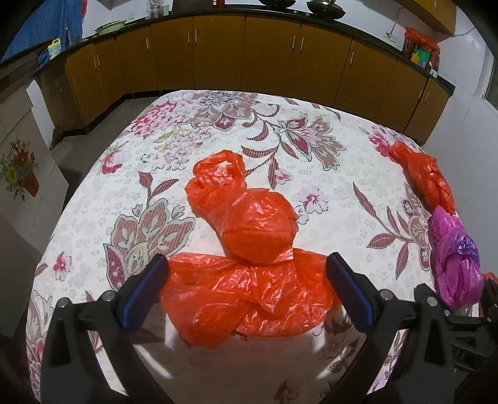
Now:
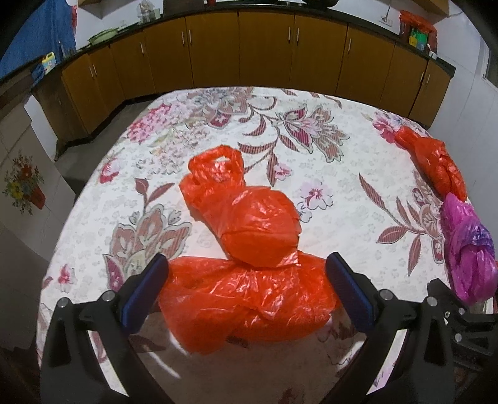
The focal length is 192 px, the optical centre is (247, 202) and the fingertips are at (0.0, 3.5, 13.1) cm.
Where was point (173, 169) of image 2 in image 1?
[178, 166]
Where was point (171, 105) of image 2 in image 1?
[177, 103]
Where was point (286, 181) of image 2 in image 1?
[286, 185]
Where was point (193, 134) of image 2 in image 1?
[198, 133]
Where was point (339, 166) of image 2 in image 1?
[335, 175]
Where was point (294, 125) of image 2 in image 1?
[295, 133]
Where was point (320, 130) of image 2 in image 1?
[318, 140]
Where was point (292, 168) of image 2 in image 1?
[292, 173]
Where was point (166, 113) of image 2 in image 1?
[171, 111]
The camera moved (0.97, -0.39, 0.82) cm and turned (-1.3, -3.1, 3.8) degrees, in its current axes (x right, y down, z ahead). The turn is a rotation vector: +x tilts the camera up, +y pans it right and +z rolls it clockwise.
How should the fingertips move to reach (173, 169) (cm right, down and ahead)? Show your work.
Match in image 1: (178, 166)
Lens distortion: small
Corrected for the turn = (178, 166) rotated by (1.3, 3.1, -3.8) degrees = (187, 166)
Shift in x = 187 - 173 = 14 px
Pixels from centre = 187 - 247 = -60 px
Depth = (focal length · move right - pixels from centre · move ahead) / shift = (192 · 0.97 - (-60) · 0.82) / 14 = (186.24 - (-49.2)) / 14 = 235.44 / 14 = 16.8 cm
Right of the camera ≈ -7.0 cm
Down from the camera ≈ -3.1 cm
Offset = (right, down, depth) - fingertips = (-7.0, -3.1, 16.8) - (0.0, 3.5, 13.1) = (-7.0, -6.6, 3.7) cm
Between the fingers? no
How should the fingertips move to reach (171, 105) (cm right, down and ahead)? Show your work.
Match in image 1: (177, 103)
Lens distortion: noticeable, but triangulation still works here
Corrected for the turn = (177, 103) rotated by (1.3, 3.1, -3.8) degrees = (181, 104)
Shift in x = 181 - 171 = 10 px
Pixels from centre = 181 - 247 = -66 px
Depth = (focal length · move right - pixels from centre · move ahead) / shift = (192 · 0.97 - (-66) · 0.82) / 10 = (186.24 - (-54.12)) / 10 = 240.36 / 10 = 24.0 cm
Right of the camera ≈ -11.2 cm
Down from the camera ≈ -14.4 cm
Offset = (right, down, depth) - fingertips = (-11.2, -14.4, 24.0) - (0.0, 3.5, 13.1) = (-11.2, -17.9, 10.9) cm
Between the fingers? no
